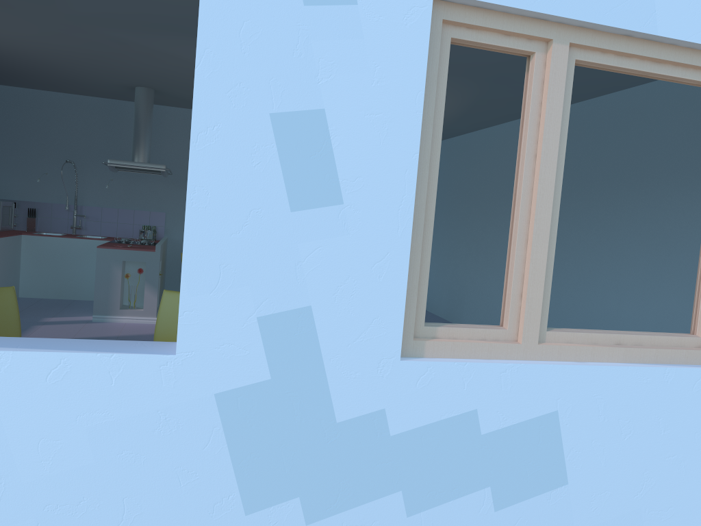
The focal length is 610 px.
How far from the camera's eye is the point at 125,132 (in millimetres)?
7793

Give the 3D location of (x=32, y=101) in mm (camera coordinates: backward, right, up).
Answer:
(-7492, -3924, 1989)

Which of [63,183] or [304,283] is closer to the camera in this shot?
[304,283]

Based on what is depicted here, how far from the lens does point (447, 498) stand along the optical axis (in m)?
2.22

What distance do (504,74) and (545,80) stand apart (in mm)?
2892

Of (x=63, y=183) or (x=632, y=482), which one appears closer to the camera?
(x=632, y=482)

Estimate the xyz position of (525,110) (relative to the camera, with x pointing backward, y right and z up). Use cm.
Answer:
(-228, 66, 57)

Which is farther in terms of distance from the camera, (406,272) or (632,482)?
(632,482)

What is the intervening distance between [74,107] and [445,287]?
5331mm

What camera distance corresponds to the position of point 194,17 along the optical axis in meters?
4.18

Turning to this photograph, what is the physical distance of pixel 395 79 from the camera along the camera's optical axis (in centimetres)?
204

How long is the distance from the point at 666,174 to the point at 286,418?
146 inches

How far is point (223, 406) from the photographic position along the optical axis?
199 centimetres

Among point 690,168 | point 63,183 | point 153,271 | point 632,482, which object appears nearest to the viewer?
point 632,482

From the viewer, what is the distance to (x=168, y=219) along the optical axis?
801 centimetres

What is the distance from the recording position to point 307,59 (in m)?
1.96

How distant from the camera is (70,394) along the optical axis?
73.3 inches

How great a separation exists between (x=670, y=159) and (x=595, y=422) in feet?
9.48

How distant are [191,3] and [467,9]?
7.90 feet

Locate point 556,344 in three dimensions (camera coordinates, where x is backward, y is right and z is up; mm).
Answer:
(-2362, 800, -316)

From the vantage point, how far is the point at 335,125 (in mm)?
2002

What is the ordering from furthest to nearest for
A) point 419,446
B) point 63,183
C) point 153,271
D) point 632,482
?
1. point 63,183
2. point 153,271
3. point 632,482
4. point 419,446

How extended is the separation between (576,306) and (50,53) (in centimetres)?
524
